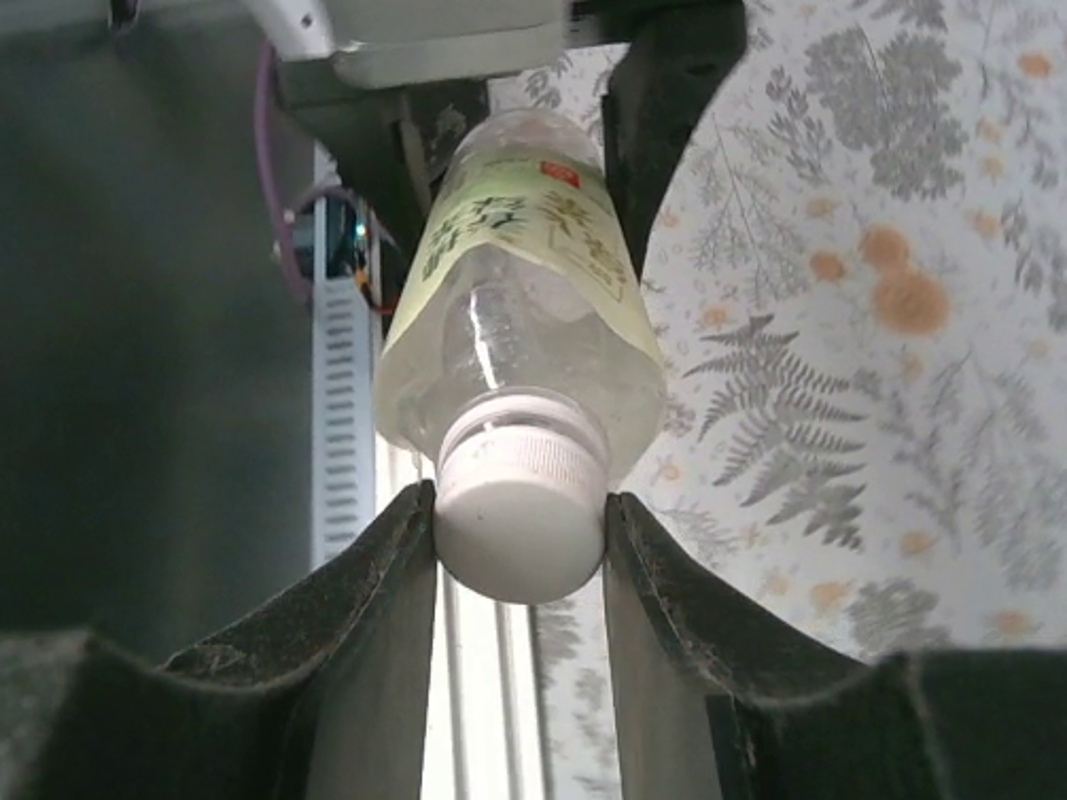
What's the white cap near (520, 480)'s width? Use cm. Number only.
2.7
Please tell me the depth of the white cap near (520, 480) as seen from the camera. Use cm. Number only.
13.1
